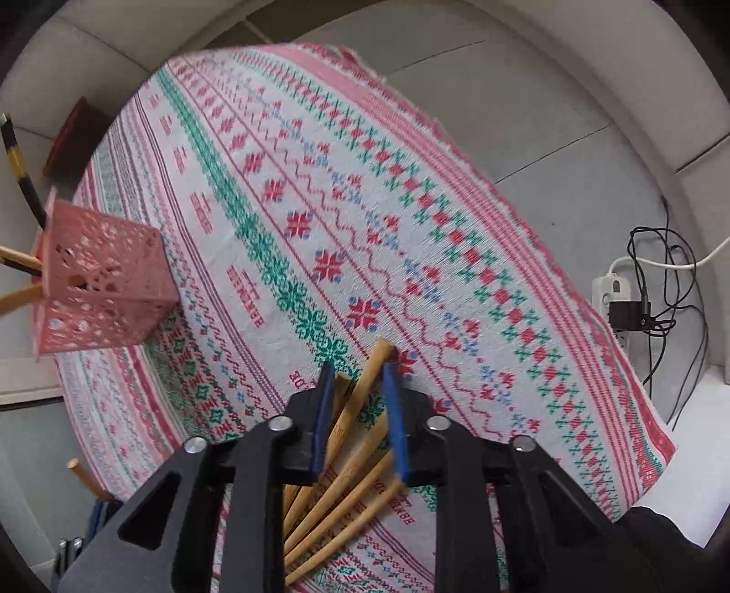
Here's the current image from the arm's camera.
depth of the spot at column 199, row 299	15.7 centimeters
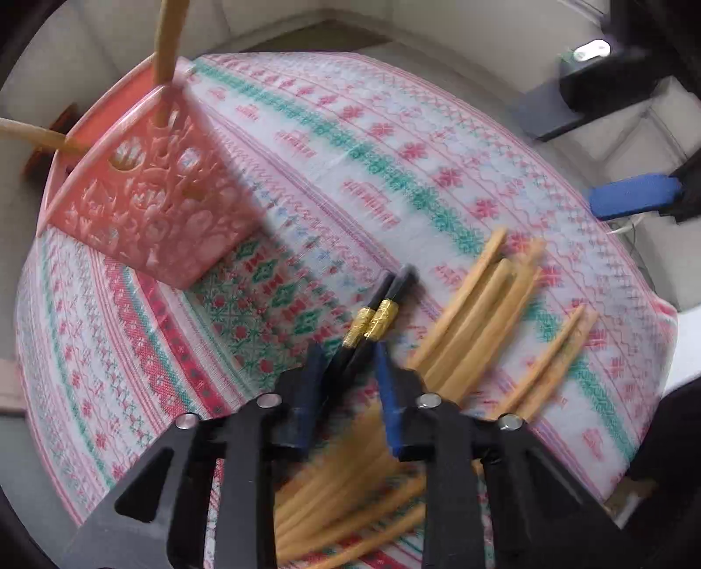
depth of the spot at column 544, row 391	10.7 centimeters
